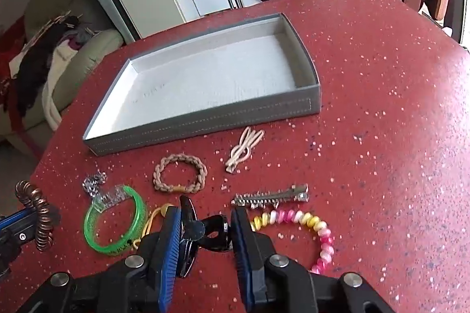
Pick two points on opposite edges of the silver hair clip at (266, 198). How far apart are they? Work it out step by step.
Real size: about 6.1 cm
Opposite edges: (234, 204), (308, 192)
Apparent size = sqrt((308 - 234)^2 + (204 - 192)^2) = 75 px
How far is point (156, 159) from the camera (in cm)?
28.2
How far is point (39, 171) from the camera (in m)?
0.384
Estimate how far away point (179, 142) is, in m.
0.285
